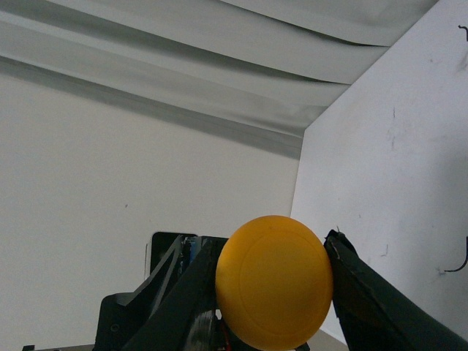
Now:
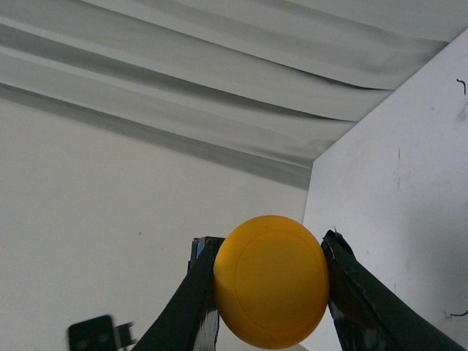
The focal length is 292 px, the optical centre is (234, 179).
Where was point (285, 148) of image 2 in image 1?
[276, 115]
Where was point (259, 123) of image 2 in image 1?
[249, 88]
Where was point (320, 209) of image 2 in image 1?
[312, 177]
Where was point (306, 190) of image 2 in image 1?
[298, 160]
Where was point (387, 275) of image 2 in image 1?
[380, 236]
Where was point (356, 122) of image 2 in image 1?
[349, 85]
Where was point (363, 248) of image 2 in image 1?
[355, 212]
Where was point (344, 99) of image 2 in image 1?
[338, 57]
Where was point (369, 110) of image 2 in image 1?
[363, 70]
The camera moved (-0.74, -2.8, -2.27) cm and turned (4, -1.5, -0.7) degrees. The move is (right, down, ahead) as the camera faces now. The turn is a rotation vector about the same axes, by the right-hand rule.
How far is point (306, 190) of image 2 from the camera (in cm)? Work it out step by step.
Same point in image 1: (298, 160)
Lens distortion: small
Corrected for the turn = (298, 160) rotated by (-4, 1.5, 0.7) degrees = (306, 181)
Parallax in y = 181 - 190 = -9 px, too small to triangulate
Depth: about 86.5 cm
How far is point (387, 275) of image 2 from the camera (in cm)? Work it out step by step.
Same point in image 1: (380, 236)
Lens distortion: small
Corrected for the turn = (380, 236) rotated by (-4, 1.5, 0.7) degrees = (391, 260)
Parallax in y = 260 - 275 = -15 px
Pixels from centre = 260 - 179 = 81 px
Depth = (focal length * move down - pixels from centre * move ahead) / parallax = (292 * (-2.8) - 81 * (-2.27)) / (-15) = (-817.6 - (-183.87)) / (-15) = -633.73 / (-15) = 42.2 cm
